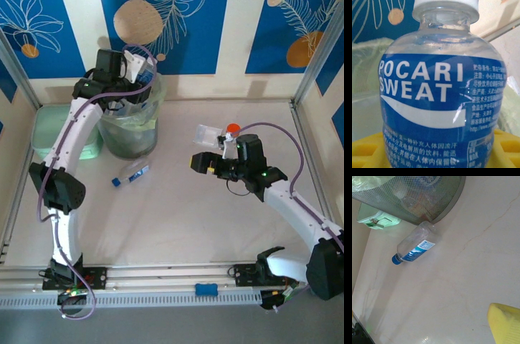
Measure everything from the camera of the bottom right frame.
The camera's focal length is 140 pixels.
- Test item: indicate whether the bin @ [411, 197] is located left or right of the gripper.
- My answer: left.
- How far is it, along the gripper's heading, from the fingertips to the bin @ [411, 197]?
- Still 24.8 centimetres.
